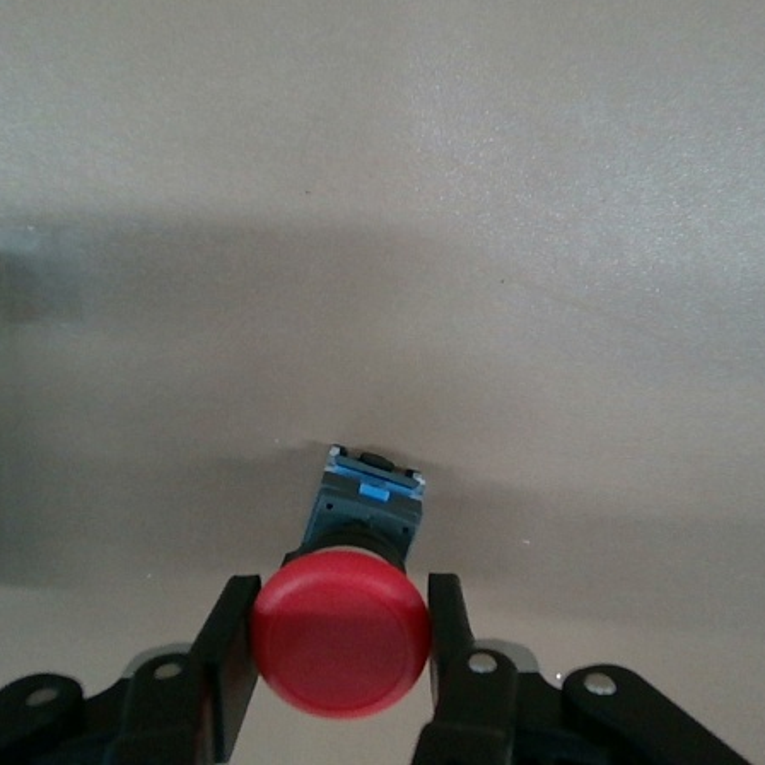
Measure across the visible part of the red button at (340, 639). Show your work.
True size ≈ 3.6 cm
Endpoints: (340, 550), (340, 718)
Size in the image = 718 − 550 = 168 px
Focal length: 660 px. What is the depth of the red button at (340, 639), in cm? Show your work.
Depth = focal length × true size / size in the image = 660 × 3.6 / 168 = 14.1 cm
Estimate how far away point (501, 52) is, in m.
0.185
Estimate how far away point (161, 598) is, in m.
0.221
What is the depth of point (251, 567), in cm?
21.8
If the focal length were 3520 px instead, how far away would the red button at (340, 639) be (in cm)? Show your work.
Depth = focal length × true size / size in the image = 3520 × 3.6 / 168 = 75.4 cm
